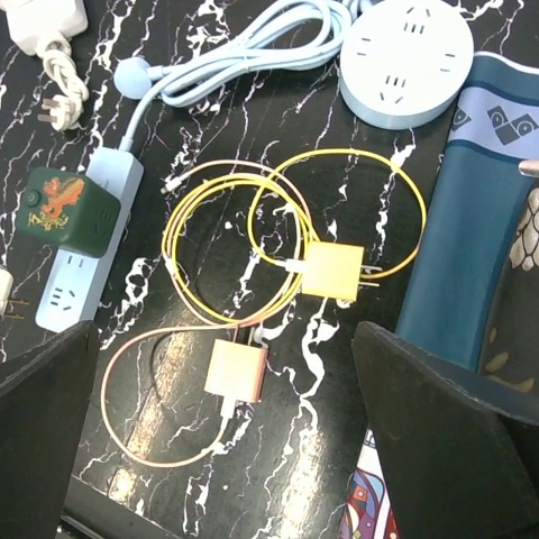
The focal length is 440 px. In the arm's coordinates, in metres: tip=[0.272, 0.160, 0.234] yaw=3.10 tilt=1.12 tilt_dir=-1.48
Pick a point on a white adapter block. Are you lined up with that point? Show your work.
White adapter block: at (407, 56)
Going straight down, the gripper lands at: (297, 359)
Error right in the image ~ 0.101 m
Error up in the image ~ 0.233 m
Image right, in the arm's axes = (cos(yaw), sin(yaw)) = (cos(3.10), sin(3.10)) = (-0.999, 0.042)
Image up, in the arm's axes = (-sin(yaw), cos(yaw)) = (-0.042, -0.999)
Move = error right * image right + error up * image up = 0.101 * (-0.999, 0.042) + 0.233 * (-0.042, -0.999) = (-0.111, -0.229) m
Goal = tip + move = (0.272, 0.160) + (-0.111, -0.229) = (0.161, -0.069) m
Length of the move = sqrt((-0.111)**2 + (-0.229)**2) = 0.254 m
Lined up (within 0.02 m)? 0.254 >= 0.02, so no
